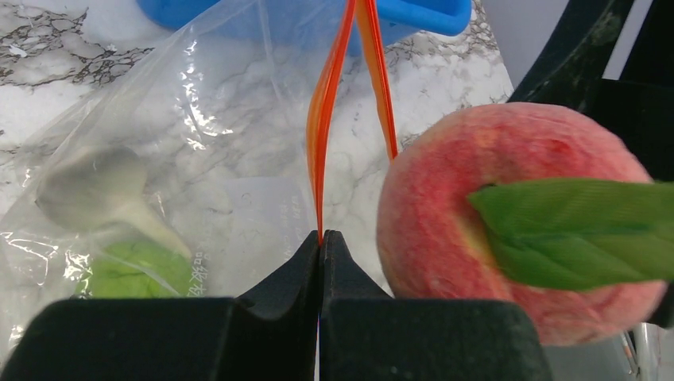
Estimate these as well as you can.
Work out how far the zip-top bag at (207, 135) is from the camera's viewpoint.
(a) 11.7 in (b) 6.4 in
a
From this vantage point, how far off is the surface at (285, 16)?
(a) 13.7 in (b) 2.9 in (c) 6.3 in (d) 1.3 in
a
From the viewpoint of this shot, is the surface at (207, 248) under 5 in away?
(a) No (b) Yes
a
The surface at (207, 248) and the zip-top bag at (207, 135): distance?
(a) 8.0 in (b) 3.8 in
b
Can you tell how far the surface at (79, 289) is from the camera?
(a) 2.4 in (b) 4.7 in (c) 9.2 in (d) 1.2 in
c
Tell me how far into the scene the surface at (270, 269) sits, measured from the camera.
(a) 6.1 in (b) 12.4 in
b
